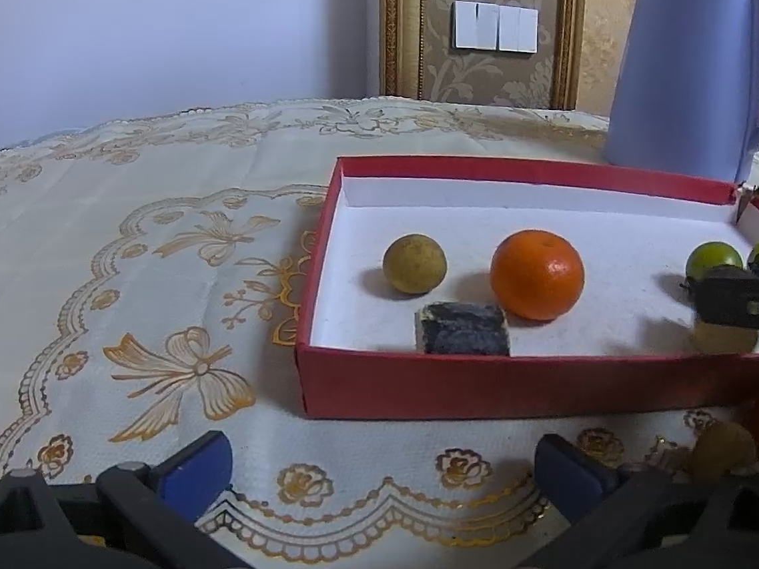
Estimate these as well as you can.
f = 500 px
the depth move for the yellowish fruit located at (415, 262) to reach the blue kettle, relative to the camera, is farther
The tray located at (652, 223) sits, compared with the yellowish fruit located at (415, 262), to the right in the photo.
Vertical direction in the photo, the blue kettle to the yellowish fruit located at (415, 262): down.
